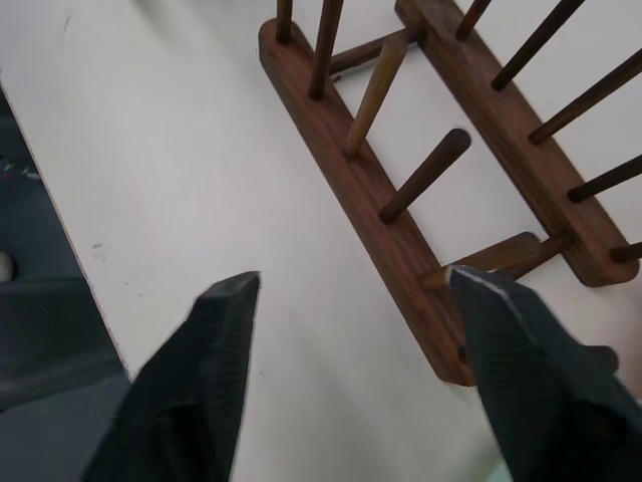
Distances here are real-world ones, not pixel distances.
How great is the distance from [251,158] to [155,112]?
0.06 m

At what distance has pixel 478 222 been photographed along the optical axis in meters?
0.23

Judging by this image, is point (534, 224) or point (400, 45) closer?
point (400, 45)

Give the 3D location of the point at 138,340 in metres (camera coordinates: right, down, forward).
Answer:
(-0.084, 0.046, 0.189)

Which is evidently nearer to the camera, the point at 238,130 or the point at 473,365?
the point at 473,365

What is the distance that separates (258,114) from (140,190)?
0.08 meters

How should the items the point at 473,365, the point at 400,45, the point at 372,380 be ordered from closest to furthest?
the point at 473,365 → the point at 400,45 → the point at 372,380

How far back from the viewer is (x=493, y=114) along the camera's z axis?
0.23m

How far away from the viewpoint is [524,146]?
0.23m

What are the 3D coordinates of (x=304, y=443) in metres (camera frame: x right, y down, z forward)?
(-0.005, 0.093, 0.184)

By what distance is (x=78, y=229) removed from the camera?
0.653 ft

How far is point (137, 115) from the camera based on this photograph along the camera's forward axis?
0.721 ft

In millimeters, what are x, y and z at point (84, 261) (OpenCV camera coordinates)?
(-114, 9, 195)

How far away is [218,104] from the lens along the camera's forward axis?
8.98 inches

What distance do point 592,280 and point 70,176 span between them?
0.29m

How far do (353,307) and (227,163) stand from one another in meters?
0.10

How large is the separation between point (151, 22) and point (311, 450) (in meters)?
0.25

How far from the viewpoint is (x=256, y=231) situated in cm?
21.0

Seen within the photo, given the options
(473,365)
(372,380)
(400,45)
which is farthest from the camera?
(372,380)

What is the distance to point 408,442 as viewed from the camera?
0.19 metres

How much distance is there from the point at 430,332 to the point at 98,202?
0.18 m

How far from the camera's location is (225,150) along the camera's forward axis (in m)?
0.22
